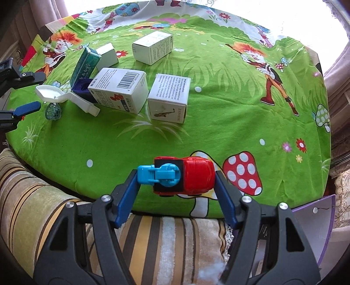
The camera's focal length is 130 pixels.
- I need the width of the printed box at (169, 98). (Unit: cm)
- 4.0 centimetres
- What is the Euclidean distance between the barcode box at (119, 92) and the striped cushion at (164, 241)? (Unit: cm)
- 14.8 centimetres
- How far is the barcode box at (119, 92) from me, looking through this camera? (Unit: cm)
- 13.1 centimetres
